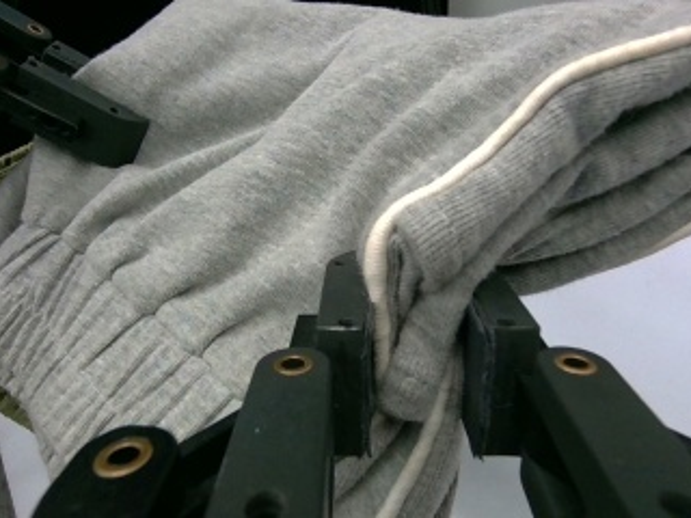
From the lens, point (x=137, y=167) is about 6.6 inches away.
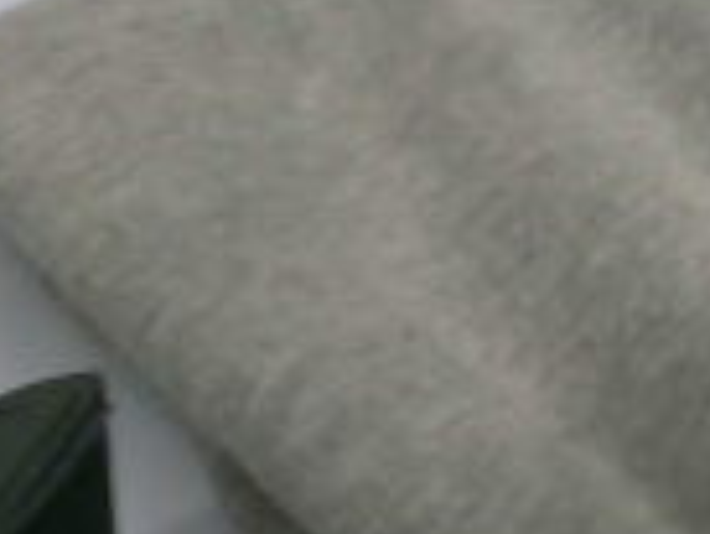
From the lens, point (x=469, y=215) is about 4.6 inches away.
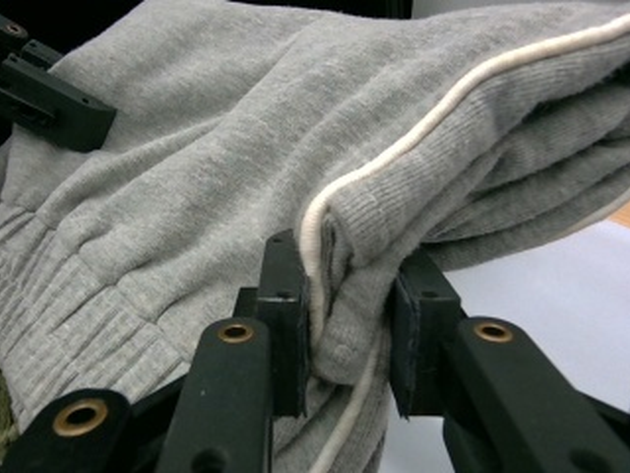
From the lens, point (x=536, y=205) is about 4.0 inches away.
